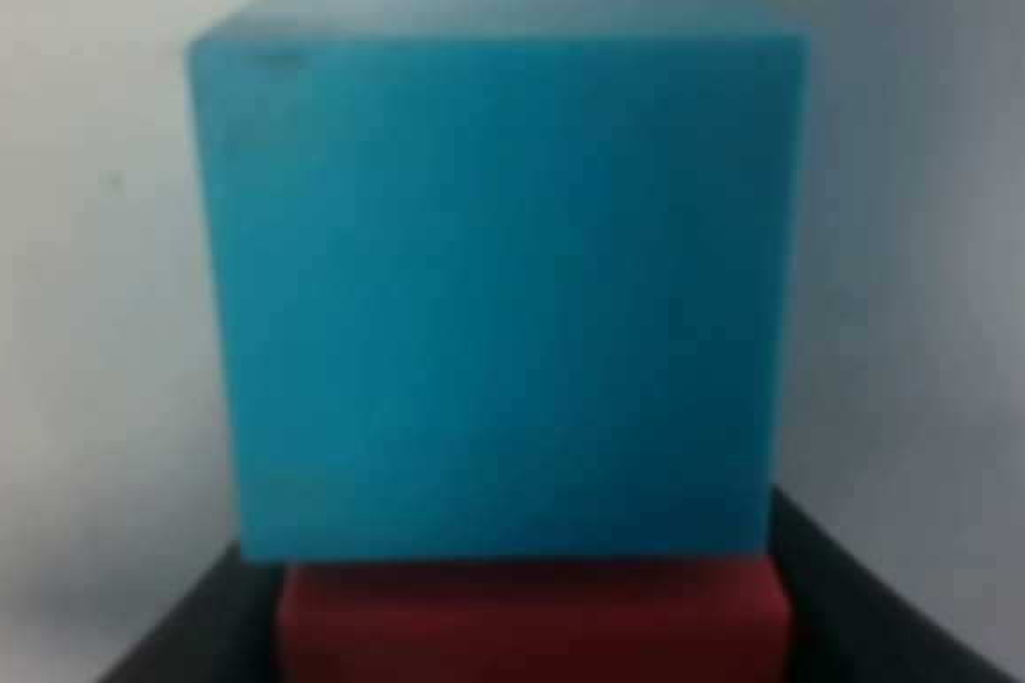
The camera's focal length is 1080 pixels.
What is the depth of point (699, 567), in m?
0.092
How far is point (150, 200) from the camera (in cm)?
11.5
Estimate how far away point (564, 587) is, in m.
0.090
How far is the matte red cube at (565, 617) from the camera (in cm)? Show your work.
Actual size ≈ 4.1 cm
Endpoints: (277, 617), (790, 617)
Size in the image = 790 − 277 = 513 px
Depth = focal length × actual size ÷ size in the image = 1080 × 4.1 ÷ 513 = 8.6 cm
